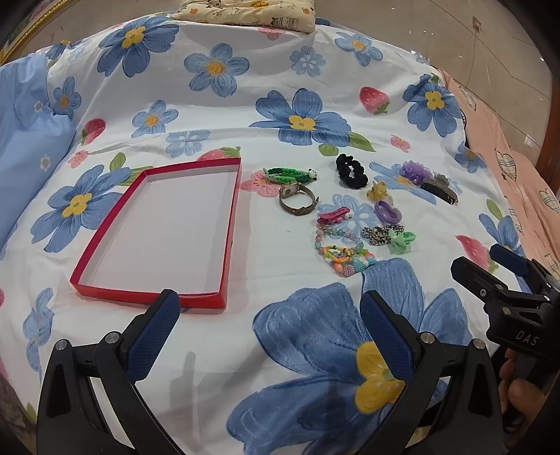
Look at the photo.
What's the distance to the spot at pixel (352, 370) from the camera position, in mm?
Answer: 144 mm
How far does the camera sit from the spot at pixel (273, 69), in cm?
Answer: 49.9 cm
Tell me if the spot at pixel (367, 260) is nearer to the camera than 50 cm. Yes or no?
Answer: Yes
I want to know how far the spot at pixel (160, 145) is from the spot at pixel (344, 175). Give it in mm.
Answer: 426 mm
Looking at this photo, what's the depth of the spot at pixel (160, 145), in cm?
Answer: 45.2 cm
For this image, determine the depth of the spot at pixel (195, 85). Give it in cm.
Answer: 47.2 cm
